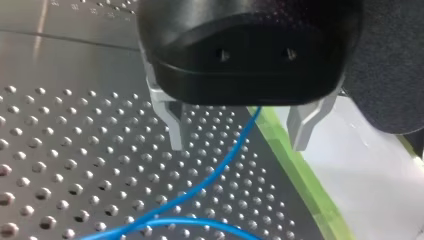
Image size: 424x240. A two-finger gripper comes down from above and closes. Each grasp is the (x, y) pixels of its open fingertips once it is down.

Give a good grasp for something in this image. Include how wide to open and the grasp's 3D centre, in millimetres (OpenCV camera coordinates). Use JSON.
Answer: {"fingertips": [[212, 155], [233, 174]], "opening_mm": 27, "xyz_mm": [7, 35, 297]}

